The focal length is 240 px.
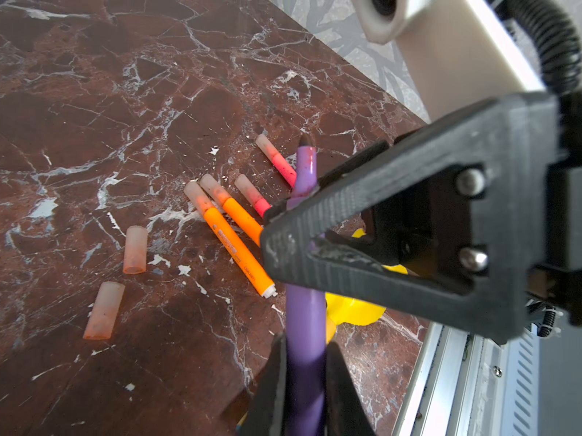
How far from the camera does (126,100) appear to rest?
30.8cm

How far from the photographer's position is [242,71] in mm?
405

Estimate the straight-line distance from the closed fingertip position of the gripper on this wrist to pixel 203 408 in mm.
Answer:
135

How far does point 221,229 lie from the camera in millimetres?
240

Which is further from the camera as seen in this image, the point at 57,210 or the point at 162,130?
the point at 162,130

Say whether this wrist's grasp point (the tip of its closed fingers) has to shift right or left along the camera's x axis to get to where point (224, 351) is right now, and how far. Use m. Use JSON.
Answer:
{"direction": "left", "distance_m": 0.059}

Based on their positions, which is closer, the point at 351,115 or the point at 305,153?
the point at 305,153

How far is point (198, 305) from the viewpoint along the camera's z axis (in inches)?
8.45

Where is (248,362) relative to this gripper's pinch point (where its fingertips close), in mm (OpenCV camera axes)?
(-40, 59, 108)

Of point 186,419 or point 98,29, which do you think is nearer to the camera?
point 186,419

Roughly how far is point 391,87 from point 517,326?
62.4 cm

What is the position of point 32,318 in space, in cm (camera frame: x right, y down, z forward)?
(-18.0, 6.6, 18.5)

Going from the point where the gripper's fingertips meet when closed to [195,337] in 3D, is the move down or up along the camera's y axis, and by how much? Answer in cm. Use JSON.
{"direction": "down", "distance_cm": 3.9}

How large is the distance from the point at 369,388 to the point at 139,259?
0.730 feet

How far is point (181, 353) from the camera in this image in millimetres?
195

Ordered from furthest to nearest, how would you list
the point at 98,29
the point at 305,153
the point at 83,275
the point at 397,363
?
the point at 98,29
the point at 397,363
the point at 83,275
the point at 305,153

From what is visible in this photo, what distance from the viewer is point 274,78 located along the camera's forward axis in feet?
1.379

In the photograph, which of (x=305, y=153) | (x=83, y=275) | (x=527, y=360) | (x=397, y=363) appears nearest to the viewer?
(x=305, y=153)

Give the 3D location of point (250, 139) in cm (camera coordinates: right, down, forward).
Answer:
(-5.3, -9.7, 33.1)

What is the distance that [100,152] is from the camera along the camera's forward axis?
264 mm

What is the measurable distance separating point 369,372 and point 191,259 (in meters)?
0.190

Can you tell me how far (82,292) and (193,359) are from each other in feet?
0.321

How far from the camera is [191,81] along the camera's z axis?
0.359m

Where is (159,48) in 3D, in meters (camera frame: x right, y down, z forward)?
(-0.193, -0.236, 0.377)

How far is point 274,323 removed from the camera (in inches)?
8.72

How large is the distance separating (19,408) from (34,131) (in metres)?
0.226

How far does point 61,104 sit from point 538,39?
1.276ft
